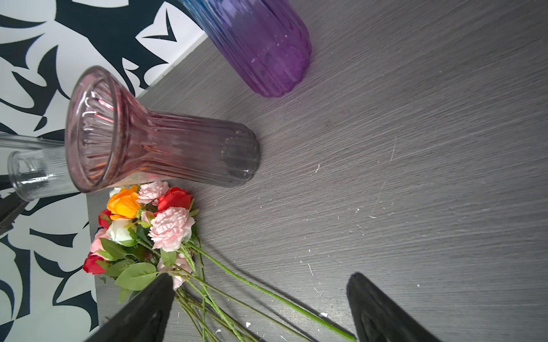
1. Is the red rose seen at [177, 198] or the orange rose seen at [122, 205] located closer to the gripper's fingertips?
The red rose
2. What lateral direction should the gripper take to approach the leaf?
Left
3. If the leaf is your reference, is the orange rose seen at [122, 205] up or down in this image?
Up
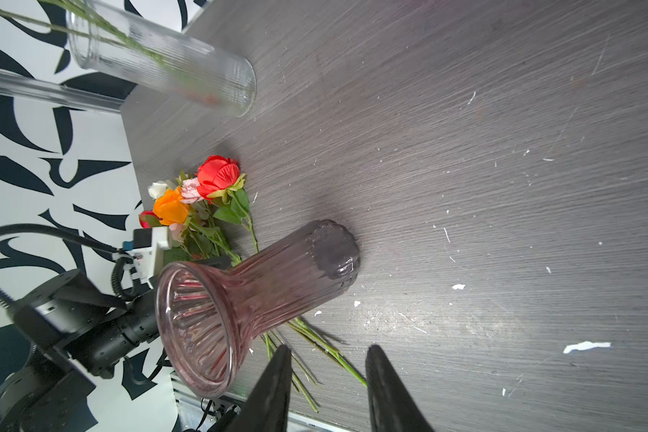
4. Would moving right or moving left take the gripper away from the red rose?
Right
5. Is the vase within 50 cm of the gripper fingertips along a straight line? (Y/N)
Y
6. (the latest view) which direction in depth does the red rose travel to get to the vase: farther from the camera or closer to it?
Closer
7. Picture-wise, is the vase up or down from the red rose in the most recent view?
Up
